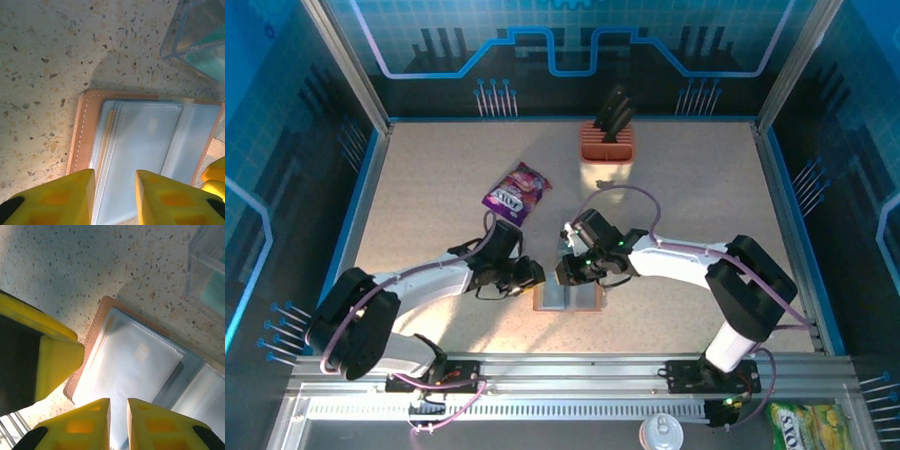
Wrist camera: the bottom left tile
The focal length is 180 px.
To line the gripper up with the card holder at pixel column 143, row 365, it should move 1.7cm right and 0.2cm up.
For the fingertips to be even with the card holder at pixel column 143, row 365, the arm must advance 3.4cm.
